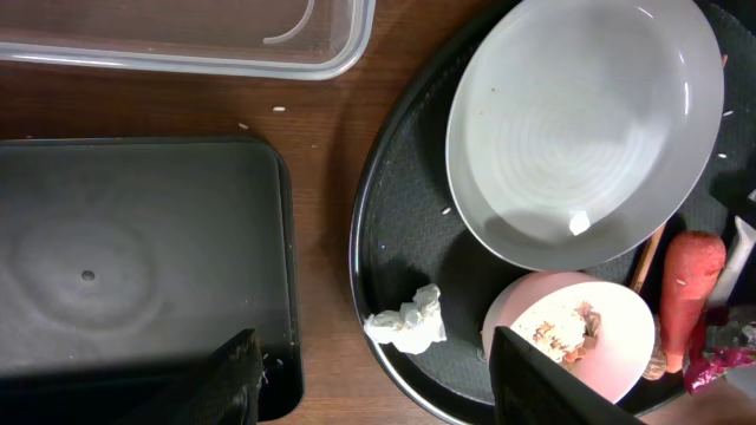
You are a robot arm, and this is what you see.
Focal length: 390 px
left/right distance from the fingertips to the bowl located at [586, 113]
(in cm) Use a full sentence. The sideways correction needed to align the end effector with the bowl located at [586, 113] is 13.8 cm right.
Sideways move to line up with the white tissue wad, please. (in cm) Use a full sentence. The lateral move that lines the hand up with the white tissue wad is 2.2 cm right.
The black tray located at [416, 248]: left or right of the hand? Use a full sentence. Horizontally, the black tray located at [416, 248] is offset from the gripper to the right.
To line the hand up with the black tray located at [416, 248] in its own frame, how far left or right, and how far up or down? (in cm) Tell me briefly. The gripper should go 2.6 cm right and 6.8 cm down.
